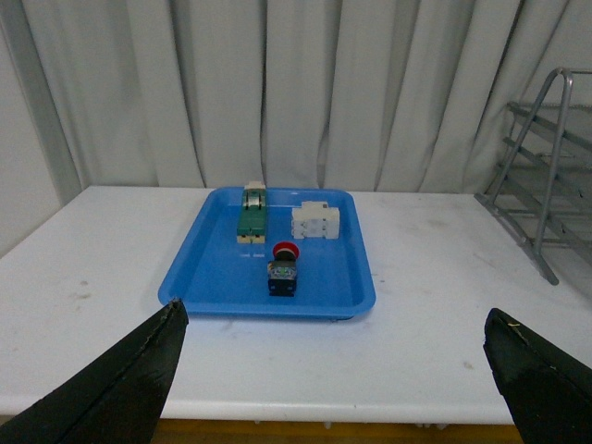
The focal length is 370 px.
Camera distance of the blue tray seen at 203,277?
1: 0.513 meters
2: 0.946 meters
1
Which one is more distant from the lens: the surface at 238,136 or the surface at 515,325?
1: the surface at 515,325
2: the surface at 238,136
2
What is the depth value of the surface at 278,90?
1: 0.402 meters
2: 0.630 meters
2
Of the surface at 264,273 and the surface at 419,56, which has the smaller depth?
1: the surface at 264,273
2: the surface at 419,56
1
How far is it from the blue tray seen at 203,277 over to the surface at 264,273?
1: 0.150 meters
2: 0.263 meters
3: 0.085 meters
3
